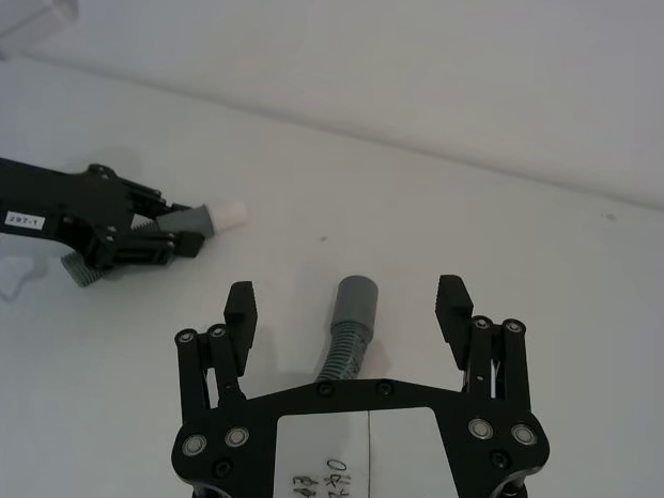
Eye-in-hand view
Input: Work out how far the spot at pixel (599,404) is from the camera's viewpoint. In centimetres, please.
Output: 24.8 cm
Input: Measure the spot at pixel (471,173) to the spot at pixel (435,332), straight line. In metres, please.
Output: 0.183 m
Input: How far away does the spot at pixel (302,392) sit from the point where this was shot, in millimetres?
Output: 118 mm
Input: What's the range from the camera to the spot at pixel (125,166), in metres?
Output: 0.380 m
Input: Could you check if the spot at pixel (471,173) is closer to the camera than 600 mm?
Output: yep
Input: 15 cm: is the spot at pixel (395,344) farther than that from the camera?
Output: yep
